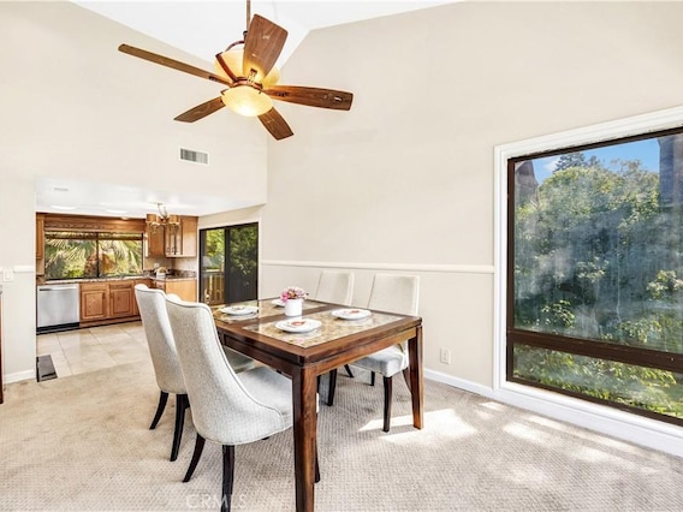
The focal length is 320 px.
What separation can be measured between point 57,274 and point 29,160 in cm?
367

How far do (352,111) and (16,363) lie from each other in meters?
4.41

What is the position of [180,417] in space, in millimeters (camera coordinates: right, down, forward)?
(-981, 988, 1964)

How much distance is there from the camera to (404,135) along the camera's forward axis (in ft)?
11.1

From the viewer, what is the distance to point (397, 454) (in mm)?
2042

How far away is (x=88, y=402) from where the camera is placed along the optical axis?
2.74 m

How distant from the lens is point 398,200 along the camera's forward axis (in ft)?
11.4

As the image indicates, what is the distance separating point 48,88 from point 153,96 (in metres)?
0.95

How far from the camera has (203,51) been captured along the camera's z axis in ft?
13.4

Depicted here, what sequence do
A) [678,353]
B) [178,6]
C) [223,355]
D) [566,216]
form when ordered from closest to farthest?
[223,355] → [678,353] → [566,216] → [178,6]

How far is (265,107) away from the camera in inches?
89.1

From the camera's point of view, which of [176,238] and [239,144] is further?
[176,238]

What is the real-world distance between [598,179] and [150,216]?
6.65 m

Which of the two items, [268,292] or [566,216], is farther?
[268,292]

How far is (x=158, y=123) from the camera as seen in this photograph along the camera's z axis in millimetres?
3879

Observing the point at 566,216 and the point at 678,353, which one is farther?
the point at 566,216

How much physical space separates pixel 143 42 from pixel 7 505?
4.36 m

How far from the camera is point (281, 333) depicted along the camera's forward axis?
1919 mm

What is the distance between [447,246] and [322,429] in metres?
1.93

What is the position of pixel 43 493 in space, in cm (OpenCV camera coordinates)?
(-157, 125, 169)

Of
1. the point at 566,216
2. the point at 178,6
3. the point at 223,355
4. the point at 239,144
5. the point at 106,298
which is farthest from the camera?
the point at 106,298

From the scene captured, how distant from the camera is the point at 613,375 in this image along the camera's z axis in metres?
2.37

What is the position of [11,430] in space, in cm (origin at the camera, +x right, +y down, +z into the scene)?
(-235, 124, 228)
